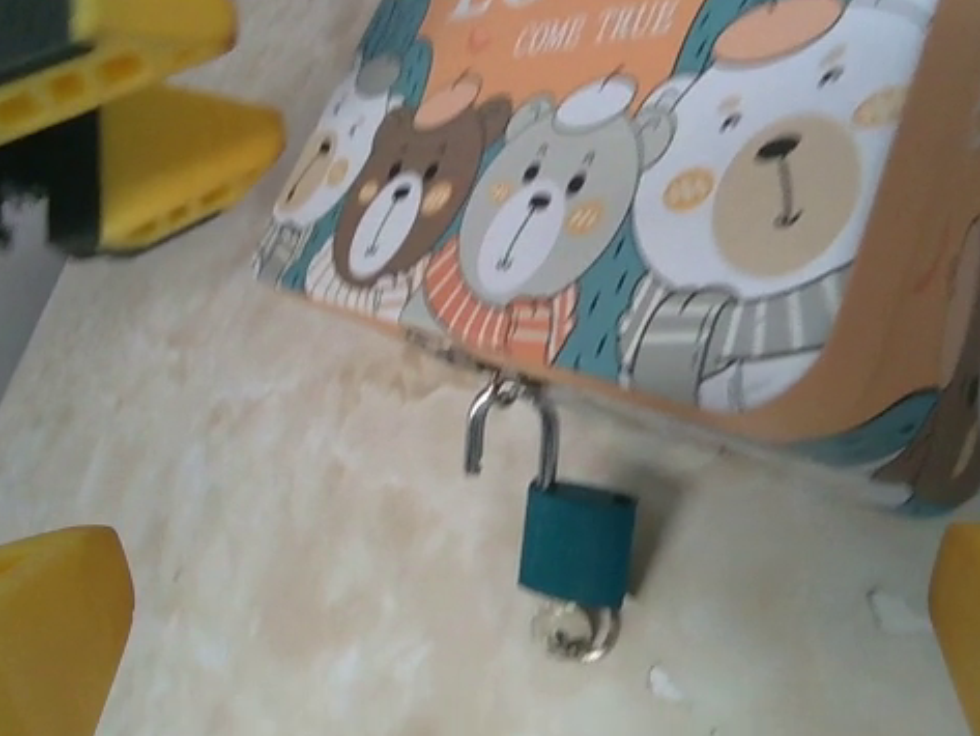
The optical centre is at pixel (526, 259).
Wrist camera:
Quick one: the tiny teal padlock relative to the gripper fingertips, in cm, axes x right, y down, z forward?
1.1, 2.3, 8.4
